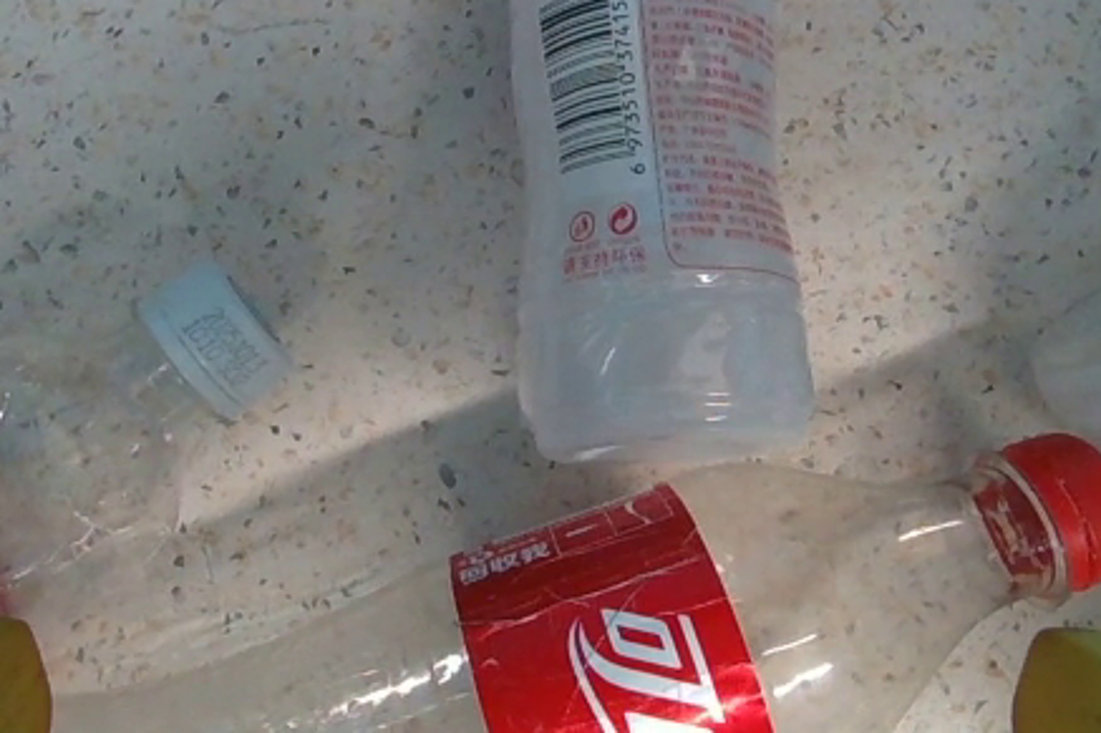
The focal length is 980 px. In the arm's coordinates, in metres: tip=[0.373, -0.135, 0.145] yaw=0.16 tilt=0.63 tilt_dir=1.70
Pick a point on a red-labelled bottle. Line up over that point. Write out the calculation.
Red-labelled bottle: pixel (616, 683)
Going straight down, the gripper lands at: (519, 589)
Gap right in the image ~ 0.016 m
Gap up in the image ~ -0.015 m
Image right, in the arm's axes = (cos(yaw), sin(yaw)) = (cos(0.16), sin(0.16)) = (0.987, 0.159)
Image up, in the arm's axes = (-sin(yaw), cos(yaw)) = (-0.159, 0.987)
Move = gap right * image right + gap up * image up = 0.016 * (0.987, 0.159) + (-0.015) * (-0.159, 0.987) = (0.018, -0.012) m
New position = tip + move = (0.373, -0.135) + (0.018, -0.012) = (0.391, -0.147) m
Distance to move = sqrt(0.018**2 + (-0.012)**2) = 0.022 m
Lined up to begin with (within 0.02 m)? 0.022 >= 0.02, so no
